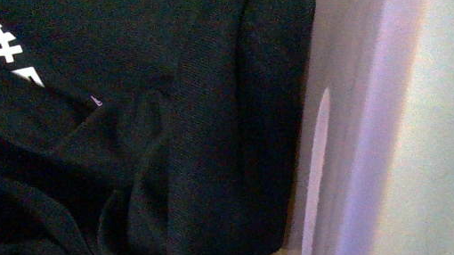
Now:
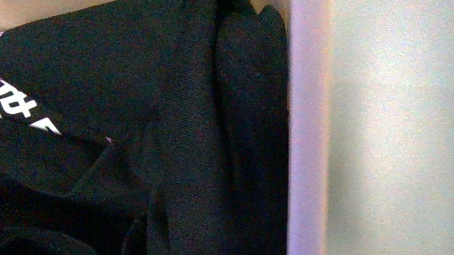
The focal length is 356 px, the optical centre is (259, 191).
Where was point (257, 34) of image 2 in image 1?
moved
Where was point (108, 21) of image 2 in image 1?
out of view
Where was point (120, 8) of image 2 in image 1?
out of view
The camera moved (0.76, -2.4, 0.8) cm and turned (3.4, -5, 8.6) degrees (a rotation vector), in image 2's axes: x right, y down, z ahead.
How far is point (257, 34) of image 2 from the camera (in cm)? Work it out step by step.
Same point in image 1: it moved, so can't triangulate
Depth by eye: about 11.7 cm
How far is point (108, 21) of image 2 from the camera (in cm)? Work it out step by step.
Same point in image 1: out of view, so can't triangulate
Depth by eye: about 16.2 cm
